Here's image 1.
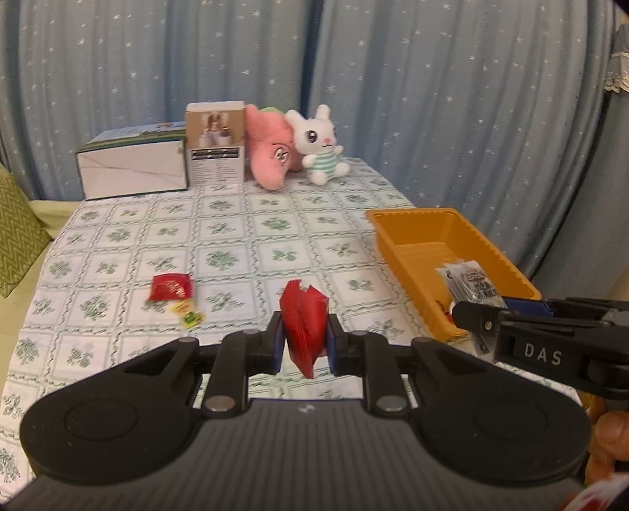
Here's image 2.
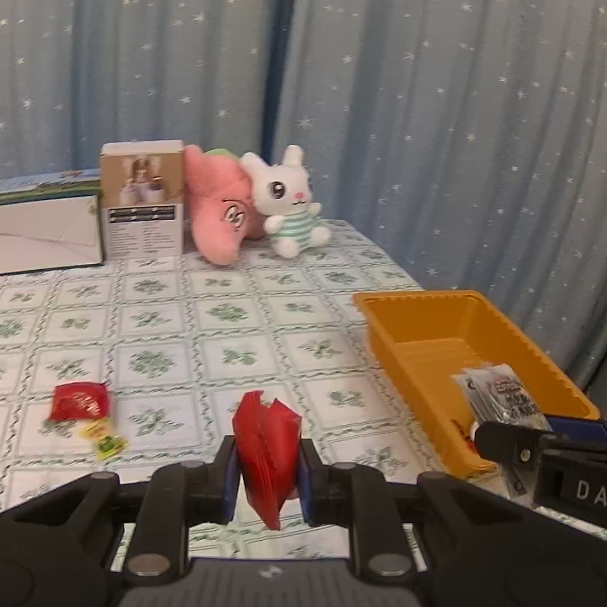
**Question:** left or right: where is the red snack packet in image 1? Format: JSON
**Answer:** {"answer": "left"}

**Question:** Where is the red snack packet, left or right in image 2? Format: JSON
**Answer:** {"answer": "left"}

